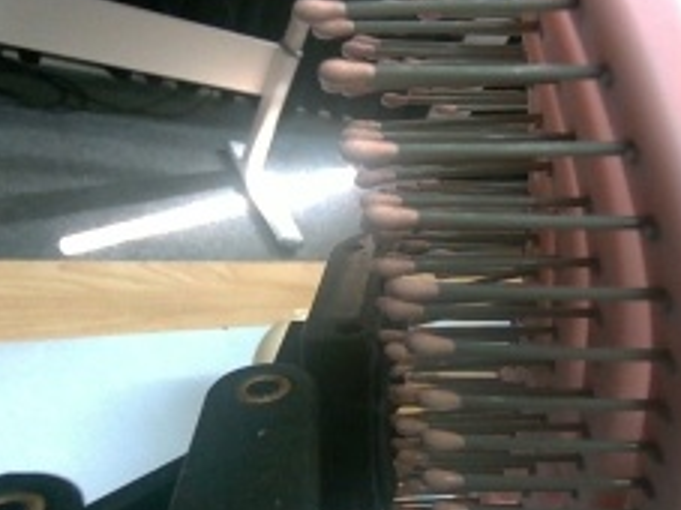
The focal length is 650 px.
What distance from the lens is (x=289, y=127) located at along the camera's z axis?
233.9 cm

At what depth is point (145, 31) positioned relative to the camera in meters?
1.65

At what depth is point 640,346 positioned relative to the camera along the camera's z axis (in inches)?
2.36

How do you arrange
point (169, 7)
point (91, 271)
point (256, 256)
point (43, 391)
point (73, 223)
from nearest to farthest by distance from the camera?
point (43, 391) → point (91, 271) → point (73, 223) → point (256, 256) → point (169, 7)

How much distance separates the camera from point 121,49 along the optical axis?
1665 mm

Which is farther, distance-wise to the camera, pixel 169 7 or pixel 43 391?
pixel 169 7

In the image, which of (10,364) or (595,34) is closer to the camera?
(595,34)

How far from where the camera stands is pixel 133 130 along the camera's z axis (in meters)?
1.94

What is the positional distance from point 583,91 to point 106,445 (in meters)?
0.34

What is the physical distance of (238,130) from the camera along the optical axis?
217.4cm

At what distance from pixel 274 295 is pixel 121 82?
1.82 m

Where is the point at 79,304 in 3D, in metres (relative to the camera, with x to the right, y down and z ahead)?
(-0.169, 0.033, 0.451)

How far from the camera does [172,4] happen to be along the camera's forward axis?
6.105 feet

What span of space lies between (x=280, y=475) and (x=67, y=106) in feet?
6.65

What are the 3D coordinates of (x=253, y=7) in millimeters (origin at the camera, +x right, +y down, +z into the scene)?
(-246, -718, 1943)

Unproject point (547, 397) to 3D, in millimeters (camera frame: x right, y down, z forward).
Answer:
(22, 15, 67)

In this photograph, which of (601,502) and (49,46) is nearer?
(601,502)

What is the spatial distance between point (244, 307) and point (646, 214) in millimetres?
462

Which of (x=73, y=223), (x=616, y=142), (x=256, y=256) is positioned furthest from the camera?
(x=256, y=256)

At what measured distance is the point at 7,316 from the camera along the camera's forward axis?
0.42 metres

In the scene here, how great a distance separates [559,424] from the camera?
2.69 inches

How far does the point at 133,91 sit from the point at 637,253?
2237 mm
